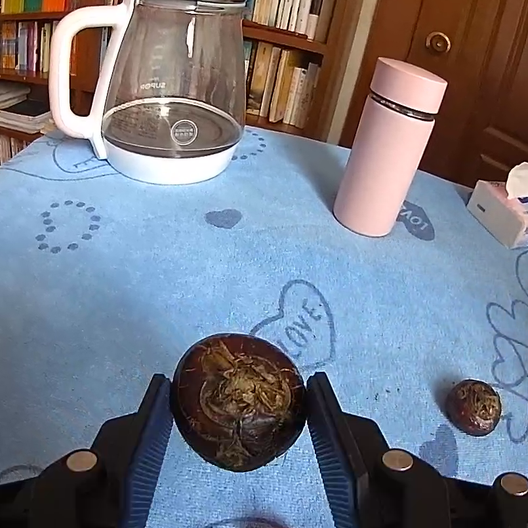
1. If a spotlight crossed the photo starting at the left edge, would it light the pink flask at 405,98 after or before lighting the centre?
After
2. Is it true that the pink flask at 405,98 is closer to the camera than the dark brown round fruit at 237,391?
No
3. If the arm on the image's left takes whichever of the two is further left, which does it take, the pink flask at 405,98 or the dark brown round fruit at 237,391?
The dark brown round fruit
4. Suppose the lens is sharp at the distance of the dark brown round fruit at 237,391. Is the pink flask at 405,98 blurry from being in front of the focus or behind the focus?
Behind the focus
